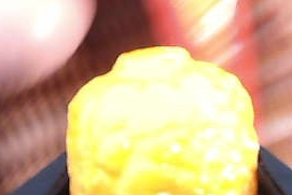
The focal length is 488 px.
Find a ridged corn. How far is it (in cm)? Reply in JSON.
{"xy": [164, 177], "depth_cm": 8.8}
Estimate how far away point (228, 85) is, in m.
0.099
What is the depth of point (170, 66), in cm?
10.0
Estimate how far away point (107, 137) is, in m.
0.090
